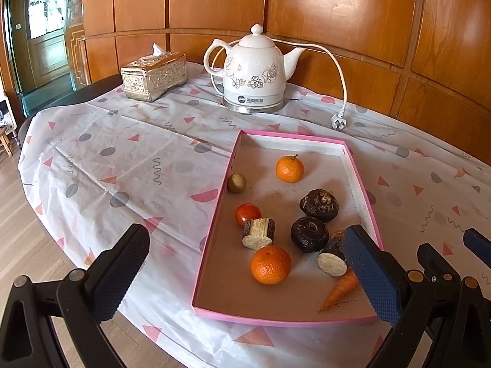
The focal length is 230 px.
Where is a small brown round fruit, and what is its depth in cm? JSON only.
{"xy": [235, 183], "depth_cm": 29.2}
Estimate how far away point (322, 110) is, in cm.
54.2
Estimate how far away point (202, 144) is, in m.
0.402
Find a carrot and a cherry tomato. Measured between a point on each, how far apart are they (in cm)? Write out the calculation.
Carrot: pixel (346, 283), depth ≈ 18.5 cm
Cherry tomato: pixel (246, 212), depth ≈ 25.1 cm
Gap in the image plane ≈ 11.6 cm
Depth gap = 25.1 - 18.5 = 6.6 cm
Distance = sqrt(gap in the image plane^2 + depth gap^2) = sqrt(11.6^2 + 6.6^2) = 13.3 cm
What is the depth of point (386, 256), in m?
0.072
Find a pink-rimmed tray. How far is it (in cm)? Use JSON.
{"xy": [227, 293], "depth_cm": 19.3}
